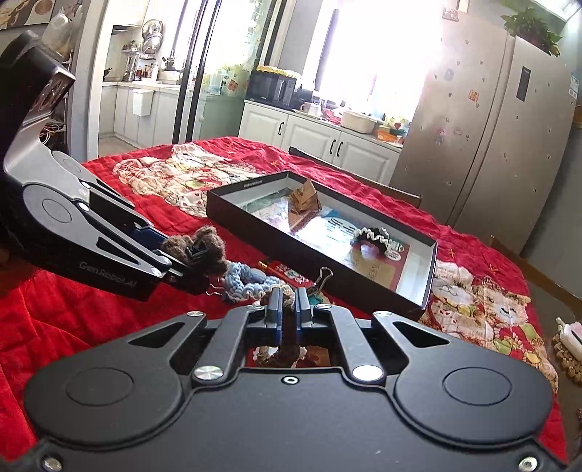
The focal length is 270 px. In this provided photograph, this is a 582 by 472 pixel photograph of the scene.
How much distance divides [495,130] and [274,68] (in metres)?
1.747

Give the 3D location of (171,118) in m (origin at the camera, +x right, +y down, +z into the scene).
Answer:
(-1.162, -1.088, 2.357)

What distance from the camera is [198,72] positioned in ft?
5.544

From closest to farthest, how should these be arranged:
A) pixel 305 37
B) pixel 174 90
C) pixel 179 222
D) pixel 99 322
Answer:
1. pixel 99 322
2. pixel 179 222
3. pixel 305 37
4. pixel 174 90

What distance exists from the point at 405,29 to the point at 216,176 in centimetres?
227.0

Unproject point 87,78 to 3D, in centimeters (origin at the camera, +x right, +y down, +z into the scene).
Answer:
(-106.1, -78.8, 95.8)

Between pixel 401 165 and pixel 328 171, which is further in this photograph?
pixel 401 165

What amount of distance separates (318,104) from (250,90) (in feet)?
1.950

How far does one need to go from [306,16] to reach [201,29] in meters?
1.067

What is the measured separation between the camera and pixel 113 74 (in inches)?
113.87

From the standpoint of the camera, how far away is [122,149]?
8.844ft

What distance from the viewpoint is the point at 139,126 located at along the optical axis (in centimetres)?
270.6

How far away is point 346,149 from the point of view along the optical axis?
1871 millimetres

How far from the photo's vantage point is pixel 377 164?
1792mm

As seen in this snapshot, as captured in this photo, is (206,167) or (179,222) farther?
(206,167)

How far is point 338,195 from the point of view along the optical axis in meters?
0.503

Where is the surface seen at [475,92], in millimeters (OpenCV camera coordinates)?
(973, -708, 1032)

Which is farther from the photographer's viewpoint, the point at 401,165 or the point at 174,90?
the point at 174,90

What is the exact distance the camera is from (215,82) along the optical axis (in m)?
2.016

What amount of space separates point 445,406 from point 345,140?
197.0 cm

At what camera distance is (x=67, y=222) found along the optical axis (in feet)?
0.317

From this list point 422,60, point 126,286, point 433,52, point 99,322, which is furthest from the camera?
point 422,60

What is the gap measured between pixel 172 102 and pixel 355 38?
6.060 feet
